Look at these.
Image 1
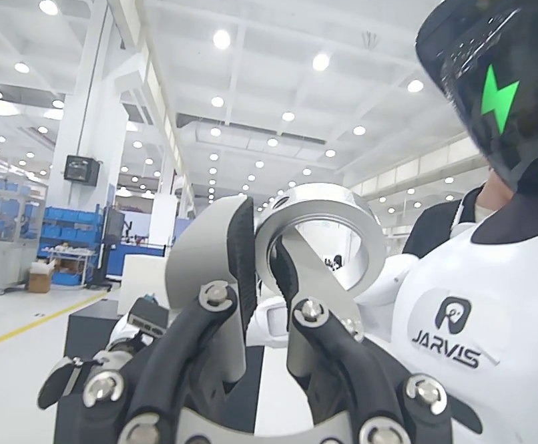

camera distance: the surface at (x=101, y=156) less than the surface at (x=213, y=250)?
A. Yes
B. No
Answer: B. No
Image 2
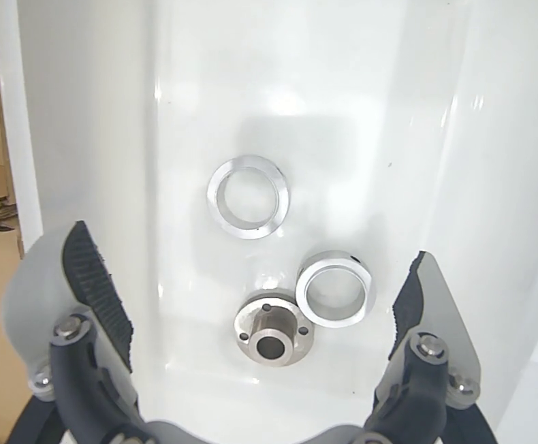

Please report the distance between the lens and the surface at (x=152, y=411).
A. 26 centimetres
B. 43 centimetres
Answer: A. 26 centimetres
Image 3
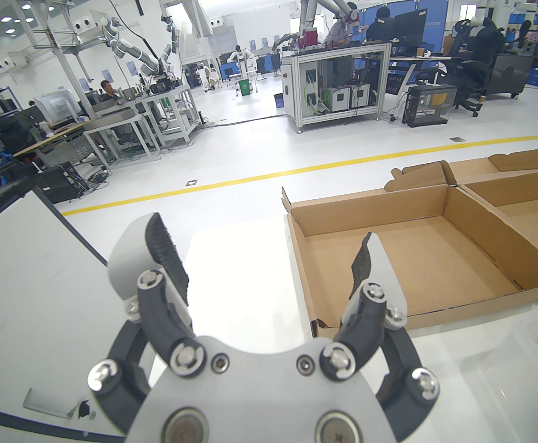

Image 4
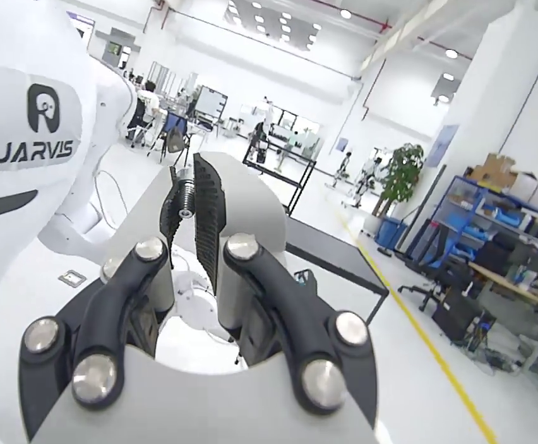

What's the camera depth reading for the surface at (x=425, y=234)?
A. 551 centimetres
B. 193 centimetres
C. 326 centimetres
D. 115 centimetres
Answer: A. 551 centimetres
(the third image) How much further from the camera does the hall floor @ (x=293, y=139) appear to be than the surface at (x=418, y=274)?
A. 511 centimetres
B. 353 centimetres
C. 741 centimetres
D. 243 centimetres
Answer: D. 243 centimetres
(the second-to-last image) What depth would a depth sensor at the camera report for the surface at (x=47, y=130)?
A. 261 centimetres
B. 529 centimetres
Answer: A. 261 centimetres
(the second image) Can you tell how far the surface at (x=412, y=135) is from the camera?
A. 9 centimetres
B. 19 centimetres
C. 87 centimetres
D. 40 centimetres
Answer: B. 19 centimetres
